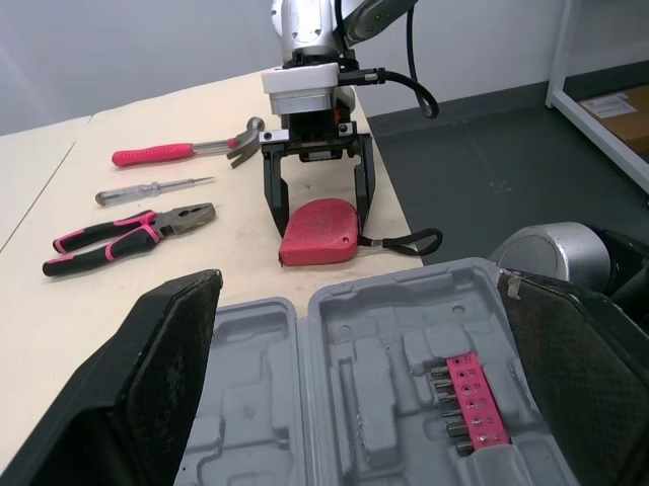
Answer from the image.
Check whether the distance from the camera to pixel (250, 378) exceeds 32 cm.
No.
What's the camera's distance to pixel (26, 309)? A rough figure will do. Reply in plain English.
Roughly 33 cm from the viewpoint.
Give me the range from the camera to pixel (184, 216). A rough figure will do. Reply in plain English.
About 36 cm from the camera.
How far off is pixel (258, 265) from whoever took this picture? A rough figure will do. Reply in plain English.
I'd say 31 cm.
